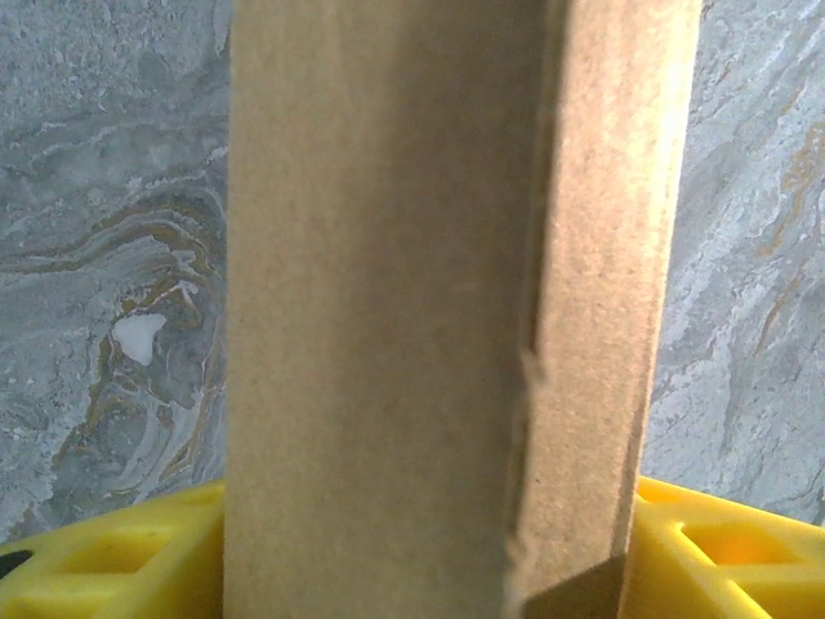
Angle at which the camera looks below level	80°
